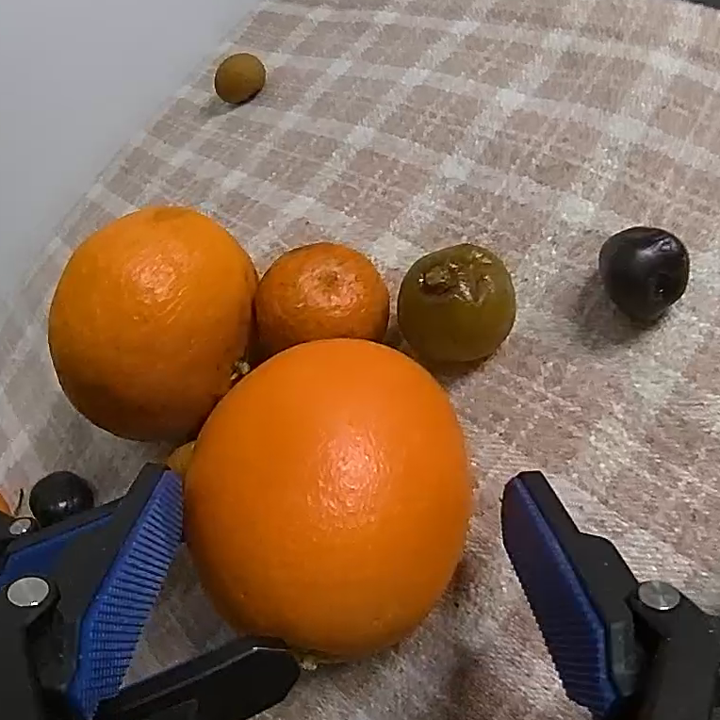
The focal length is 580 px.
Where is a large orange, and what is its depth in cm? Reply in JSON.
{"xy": [330, 471], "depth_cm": 10.6}
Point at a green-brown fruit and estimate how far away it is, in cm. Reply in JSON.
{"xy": [455, 305], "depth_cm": 14.6}
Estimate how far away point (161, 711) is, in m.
0.083
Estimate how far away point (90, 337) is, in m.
0.146
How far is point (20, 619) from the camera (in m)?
0.064
